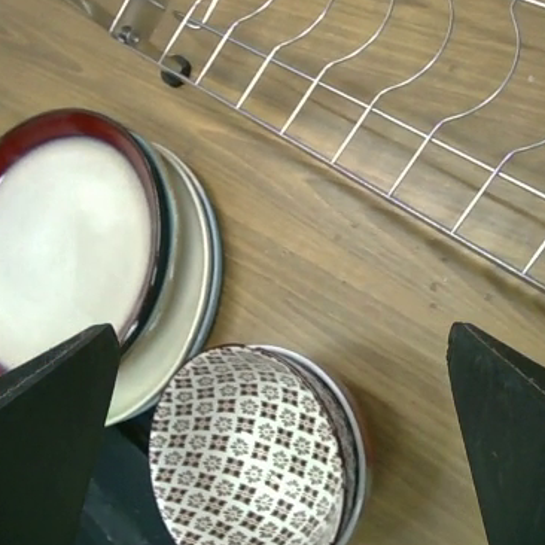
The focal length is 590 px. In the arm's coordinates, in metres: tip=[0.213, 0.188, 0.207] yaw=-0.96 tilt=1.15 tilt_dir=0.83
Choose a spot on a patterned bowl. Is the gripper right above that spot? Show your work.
Patterned bowl: at (247, 469)
Spot straight below the gripper: (451, 366)
Offset right in the picture ≈ -0.109 m
Offset up in the picture ≈ -0.054 m
Picture right, in the arm's axes = (cos(yaw), sin(yaw)) = (cos(-0.96), sin(-0.96)) = (0.574, -0.819)
Picture up, in the arm's axes = (-sin(yaw), cos(yaw)) = (0.819, 0.574)
Move = offset right × picture right + offset up × picture up = -0.109 × (0.574, -0.819) + (-0.054) × (0.819, 0.574) = (-0.107, 0.058) m
Goal = tip + move = (0.213, 0.188) + (-0.107, 0.058) = (0.106, 0.246) m
Distance to move = √((-0.107)² + 0.058²) = 0.122 m
Lined up (within 0.02 m)? 0.122 ≥ 0.02, so no
